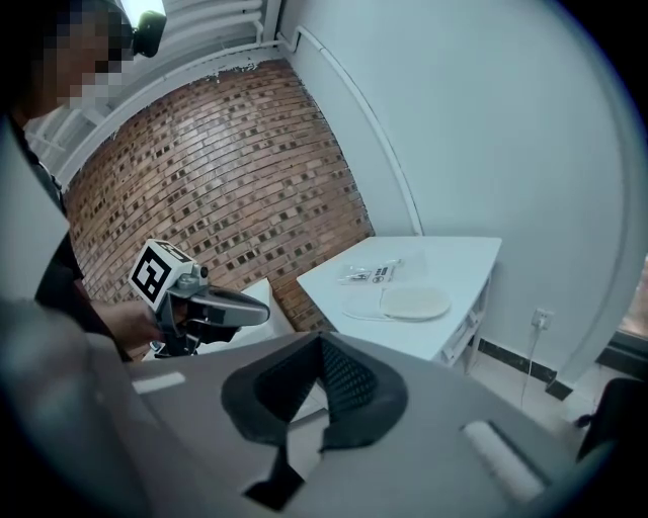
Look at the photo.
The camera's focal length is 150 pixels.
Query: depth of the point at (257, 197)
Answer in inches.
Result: 33.7
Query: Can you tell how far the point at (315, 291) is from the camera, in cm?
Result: 64.6
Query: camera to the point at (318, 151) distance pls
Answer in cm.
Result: 93.8
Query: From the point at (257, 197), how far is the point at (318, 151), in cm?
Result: 52.9
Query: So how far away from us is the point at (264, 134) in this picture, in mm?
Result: 806
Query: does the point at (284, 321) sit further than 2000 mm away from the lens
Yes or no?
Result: no
